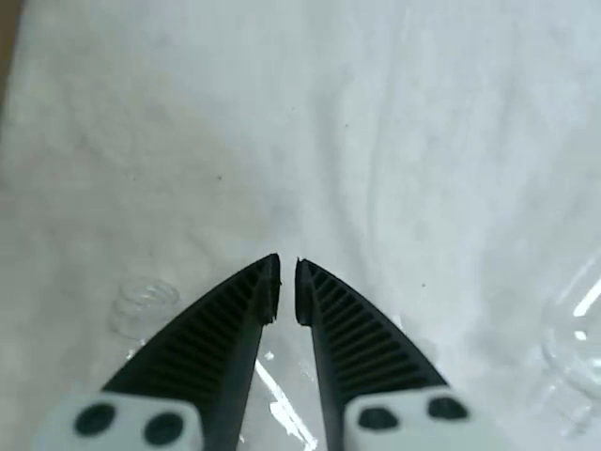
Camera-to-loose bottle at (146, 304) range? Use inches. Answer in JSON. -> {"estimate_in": 6.1}
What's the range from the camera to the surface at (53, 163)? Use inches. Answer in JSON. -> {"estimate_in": 5.6}
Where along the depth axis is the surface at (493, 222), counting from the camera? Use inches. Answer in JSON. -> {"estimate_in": 5.6}
